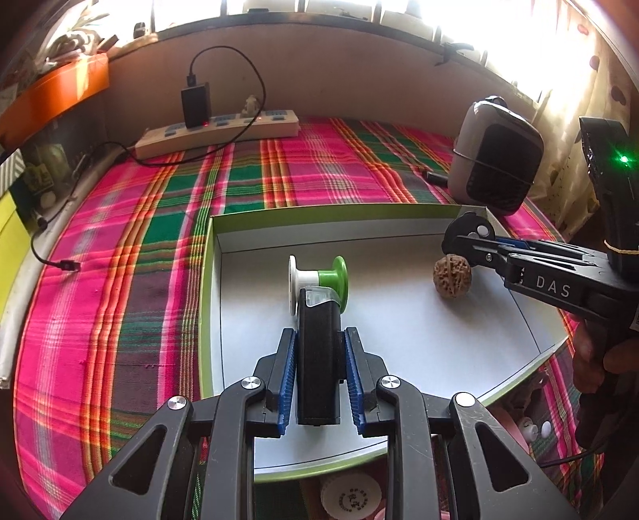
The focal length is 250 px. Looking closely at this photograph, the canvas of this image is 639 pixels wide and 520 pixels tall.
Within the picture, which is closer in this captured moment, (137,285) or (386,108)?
(137,285)

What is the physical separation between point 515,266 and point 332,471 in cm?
12.8

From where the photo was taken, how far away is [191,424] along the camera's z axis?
0.194ft

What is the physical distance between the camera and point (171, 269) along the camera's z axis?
15.9cm

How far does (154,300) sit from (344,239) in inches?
5.79

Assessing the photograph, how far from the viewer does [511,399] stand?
4.33 inches

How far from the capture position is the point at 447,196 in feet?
0.864

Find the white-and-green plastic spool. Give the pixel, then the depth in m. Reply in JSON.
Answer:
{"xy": [318, 276], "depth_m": 0.130}

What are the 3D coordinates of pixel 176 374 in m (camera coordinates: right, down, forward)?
(-0.082, 0.059, 0.115)

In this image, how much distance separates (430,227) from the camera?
19.8 cm

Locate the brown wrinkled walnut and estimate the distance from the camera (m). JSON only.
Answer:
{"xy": [451, 276], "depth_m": 0.150}

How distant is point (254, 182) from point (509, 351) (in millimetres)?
277

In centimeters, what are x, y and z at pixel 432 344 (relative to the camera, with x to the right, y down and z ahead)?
(7.3, 4.6, 14.2)

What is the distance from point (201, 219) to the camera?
19.2 centimetres

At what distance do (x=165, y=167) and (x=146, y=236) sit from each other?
5.69 inches

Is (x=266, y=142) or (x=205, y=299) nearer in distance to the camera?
(x=205, y=299)

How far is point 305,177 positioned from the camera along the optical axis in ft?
0.806

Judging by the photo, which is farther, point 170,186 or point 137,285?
point 170,186

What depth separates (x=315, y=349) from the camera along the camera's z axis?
0.103 meters
